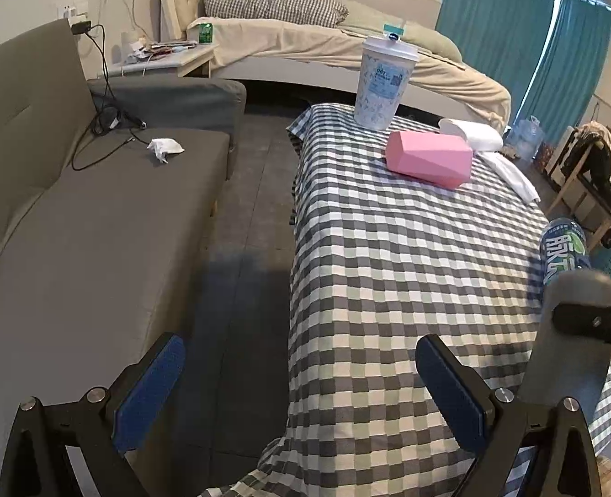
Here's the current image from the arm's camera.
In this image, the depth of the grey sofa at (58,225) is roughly 16.8 inches.
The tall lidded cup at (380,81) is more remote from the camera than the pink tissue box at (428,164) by 2.1 inches.
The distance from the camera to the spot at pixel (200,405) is 20.5 inches.
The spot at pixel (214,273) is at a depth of 29.2 inches.
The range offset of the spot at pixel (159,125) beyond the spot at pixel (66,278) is 14.2 inches.
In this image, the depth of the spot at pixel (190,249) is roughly 20.2 inches.
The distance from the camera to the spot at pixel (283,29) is 44.4 inches.
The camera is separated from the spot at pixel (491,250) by 10.1 inches.
